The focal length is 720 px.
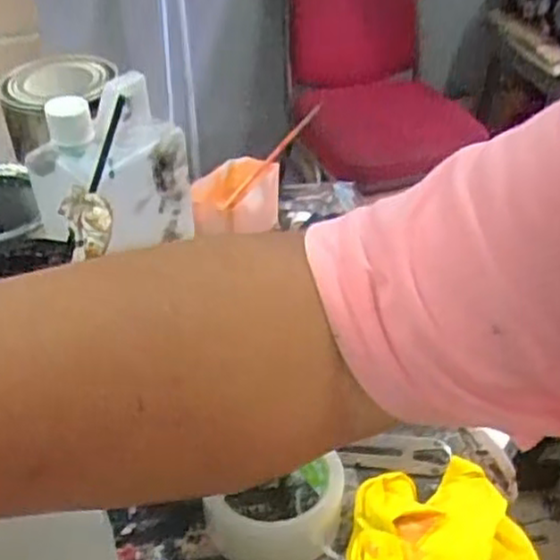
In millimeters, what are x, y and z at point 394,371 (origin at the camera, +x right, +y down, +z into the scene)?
(40, 34, 252)

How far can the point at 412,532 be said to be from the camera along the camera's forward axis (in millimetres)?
448

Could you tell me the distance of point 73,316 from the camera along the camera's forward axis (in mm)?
195

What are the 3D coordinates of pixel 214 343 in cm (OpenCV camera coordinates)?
(-2.0, 2.1, 22.0)

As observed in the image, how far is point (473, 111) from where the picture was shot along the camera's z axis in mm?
1917

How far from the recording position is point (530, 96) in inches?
78.53

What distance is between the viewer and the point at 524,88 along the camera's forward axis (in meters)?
1.973

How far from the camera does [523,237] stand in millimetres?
242

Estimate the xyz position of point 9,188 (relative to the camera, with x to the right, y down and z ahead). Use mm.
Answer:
(-211, -65, 585)

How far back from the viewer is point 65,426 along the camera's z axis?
0.181 meters

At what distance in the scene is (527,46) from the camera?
75.43 inches

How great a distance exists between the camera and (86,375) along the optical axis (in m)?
0.185
